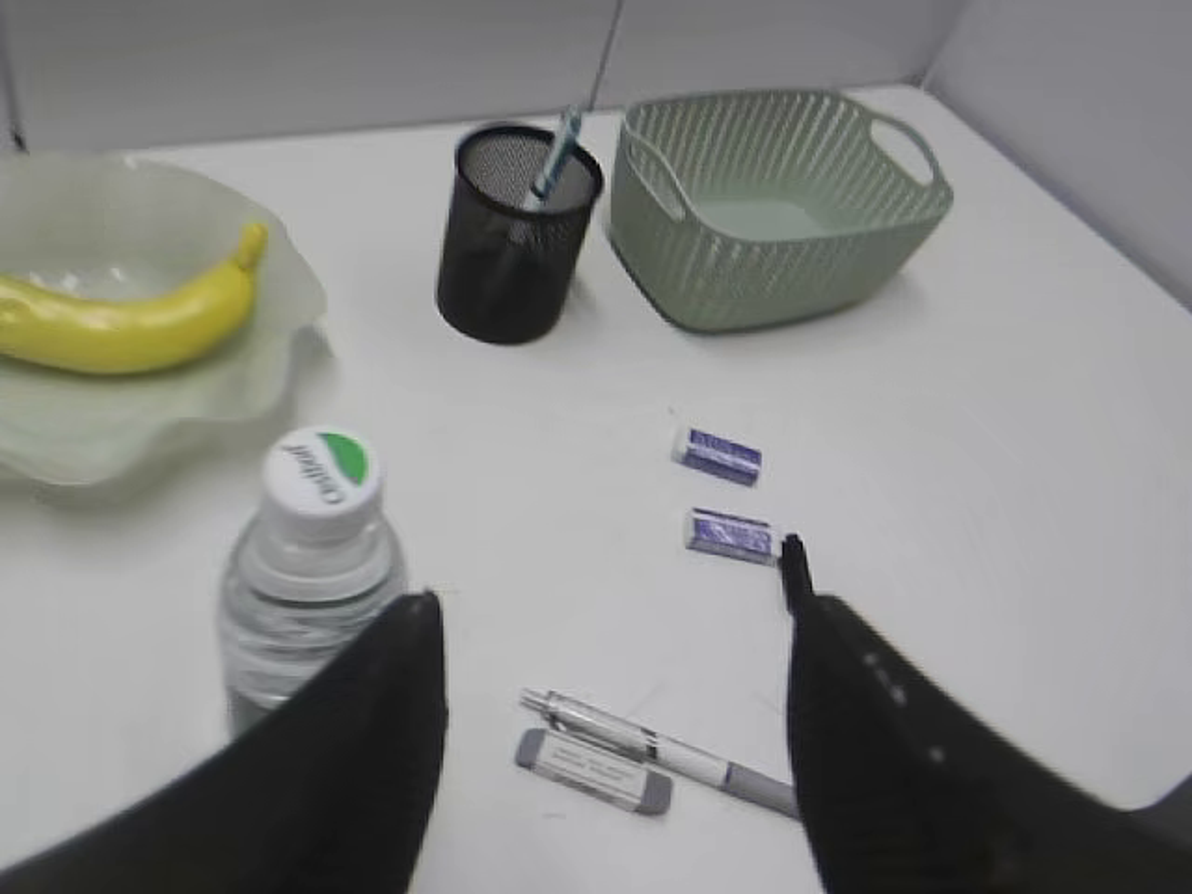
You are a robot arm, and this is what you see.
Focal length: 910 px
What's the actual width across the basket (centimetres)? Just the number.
22.2
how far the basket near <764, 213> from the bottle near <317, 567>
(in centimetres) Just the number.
51.0
